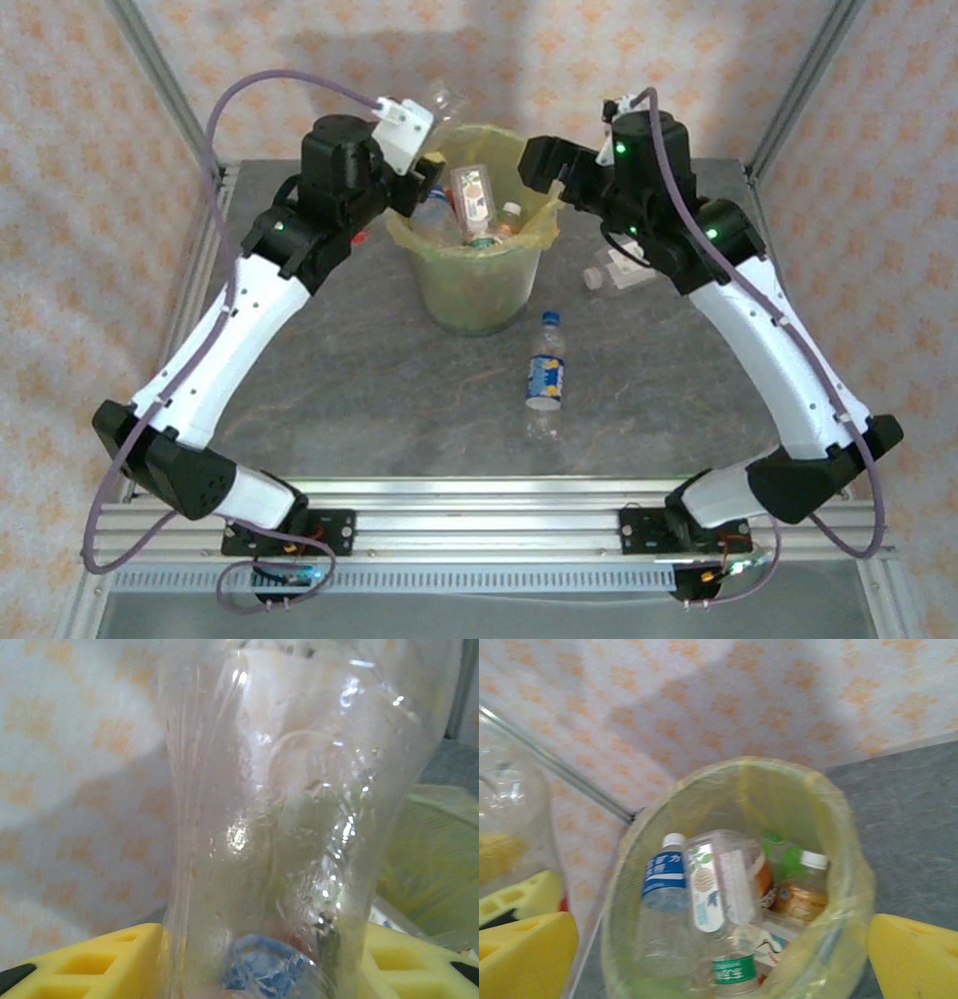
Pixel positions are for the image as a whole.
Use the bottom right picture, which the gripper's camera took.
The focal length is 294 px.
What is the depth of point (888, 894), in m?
0.435
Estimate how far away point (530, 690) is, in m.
0.585
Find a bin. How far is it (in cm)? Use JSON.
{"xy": [843, 842], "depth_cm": 21.5}
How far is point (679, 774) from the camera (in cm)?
73.1
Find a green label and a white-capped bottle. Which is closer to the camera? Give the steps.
Green label: at (734, 969), depth ≈ 25.4 cm
White-capped bottle: at (659, 935), depth ≈ 28.0 cm
Compare the depths: 25.4 < 28.0
Answer: green label
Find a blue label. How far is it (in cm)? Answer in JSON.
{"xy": [664, 879], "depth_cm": 31.0}
